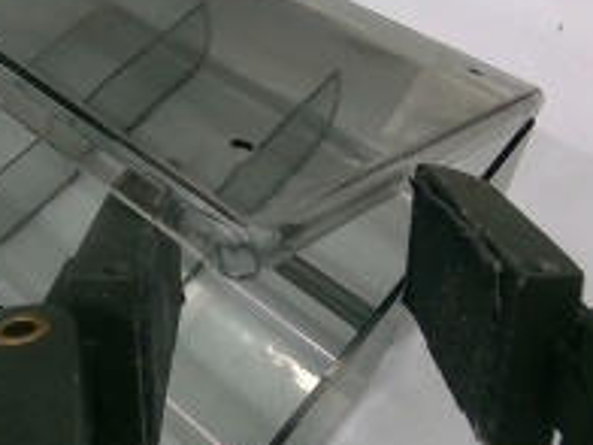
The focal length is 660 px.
Query: So how far away from us is the spot at pixel (467, 22) in this picture?
Result: Depth: 252 millimetres.
Query: Give an estimate of the distance between the spot at pixel (328, 149) and the spot at pixel (549, 373).
Result: Around 51 millimetres, point to point.
Query: Estimate, in the real 3D scene, the distance from the spot at pixel (467, 22) to the spot at pixel (349, 137).
Result: approx 158 millimetres
Query: Camera distance of the spot at pixel (428, 382)?
Result: The camera is 180 millimetres from the spot at pixel (428, 382).
Query: distance from camera to the spot at pixel (349, 137)?
Result: That's 117 millimetres.
